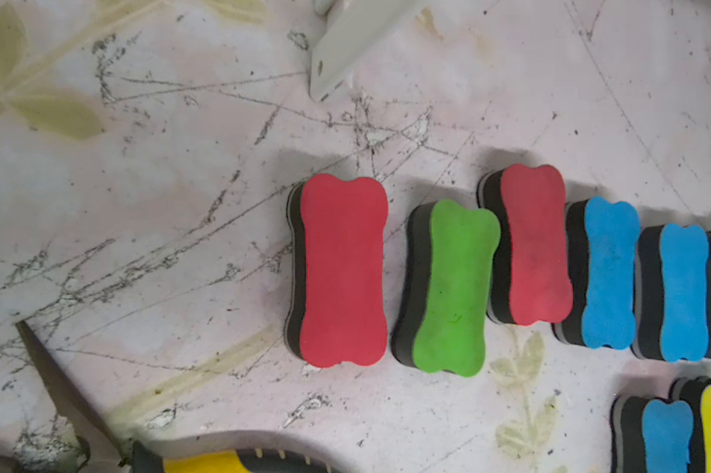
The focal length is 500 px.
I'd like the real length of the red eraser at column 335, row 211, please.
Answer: 69 mm
